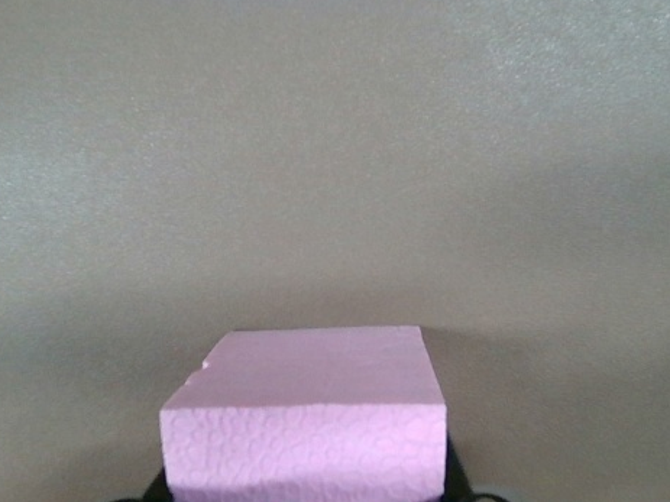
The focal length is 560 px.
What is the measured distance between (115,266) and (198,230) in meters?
0.030

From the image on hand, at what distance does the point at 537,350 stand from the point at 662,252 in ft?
0.156

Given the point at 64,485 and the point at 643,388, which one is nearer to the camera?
the point at 643,388

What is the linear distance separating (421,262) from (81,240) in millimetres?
108

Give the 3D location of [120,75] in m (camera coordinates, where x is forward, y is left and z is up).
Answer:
(0.173, 0.066, 0.054)

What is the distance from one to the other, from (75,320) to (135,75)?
0.264 feet

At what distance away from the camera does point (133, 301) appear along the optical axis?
7.16 inches

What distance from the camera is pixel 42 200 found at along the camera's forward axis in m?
0.181

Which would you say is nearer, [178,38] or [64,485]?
[178,38]

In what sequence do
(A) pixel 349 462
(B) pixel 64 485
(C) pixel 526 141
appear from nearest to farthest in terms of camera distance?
1. (A) pixel 349 462
2. (C) pixel 526 141
3. (B) pixel 64 485

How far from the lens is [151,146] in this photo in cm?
17.5

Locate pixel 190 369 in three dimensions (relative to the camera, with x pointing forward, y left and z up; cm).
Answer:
(18.3, 4.7, -3.8)

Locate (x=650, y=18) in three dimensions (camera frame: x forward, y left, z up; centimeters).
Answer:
(15.7, -9.1, 6.7)

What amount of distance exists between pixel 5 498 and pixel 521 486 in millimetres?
174

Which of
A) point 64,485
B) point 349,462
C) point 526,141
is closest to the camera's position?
point 349,462

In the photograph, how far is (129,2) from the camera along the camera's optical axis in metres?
0.171

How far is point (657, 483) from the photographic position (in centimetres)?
17.3

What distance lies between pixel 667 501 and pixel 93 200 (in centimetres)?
20.6

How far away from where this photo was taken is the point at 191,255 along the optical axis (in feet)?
0.584

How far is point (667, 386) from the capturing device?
16.9cm

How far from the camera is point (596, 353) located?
0.557ft

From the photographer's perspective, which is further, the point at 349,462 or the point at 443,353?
the point at 443,353

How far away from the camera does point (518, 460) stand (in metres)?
0.176
